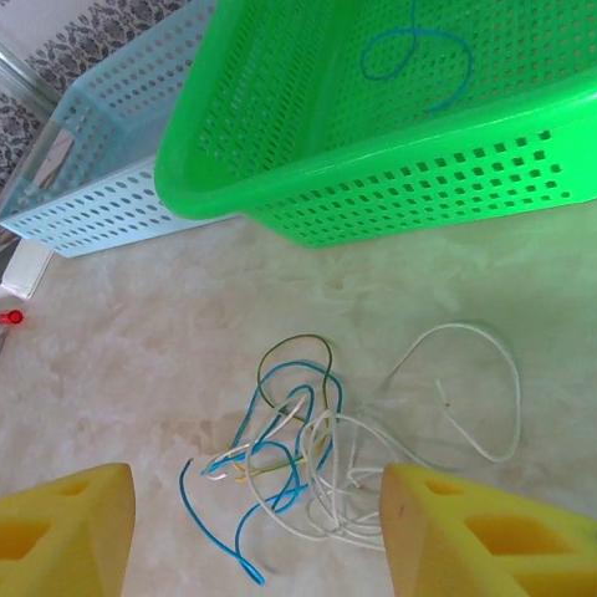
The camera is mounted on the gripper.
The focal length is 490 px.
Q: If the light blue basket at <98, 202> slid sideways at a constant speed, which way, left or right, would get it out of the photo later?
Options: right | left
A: right
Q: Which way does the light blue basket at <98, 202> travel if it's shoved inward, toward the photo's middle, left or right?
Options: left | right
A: right
